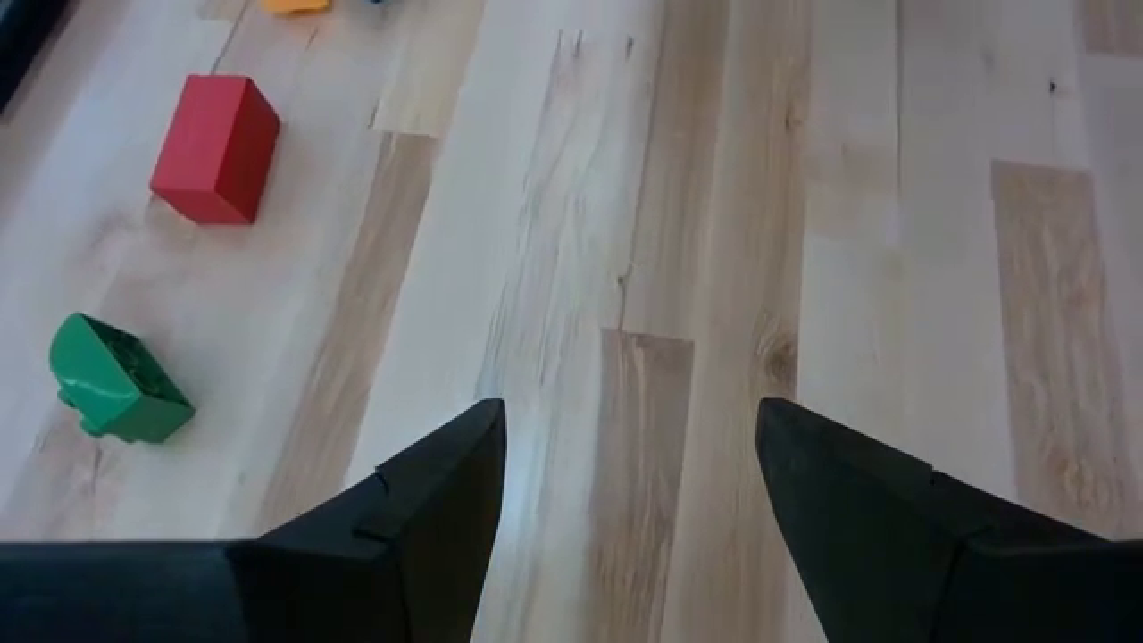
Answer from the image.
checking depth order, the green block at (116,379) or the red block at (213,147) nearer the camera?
The green block.

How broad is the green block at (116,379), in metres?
0.036 m.

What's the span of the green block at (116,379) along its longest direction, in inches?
2.2 in.

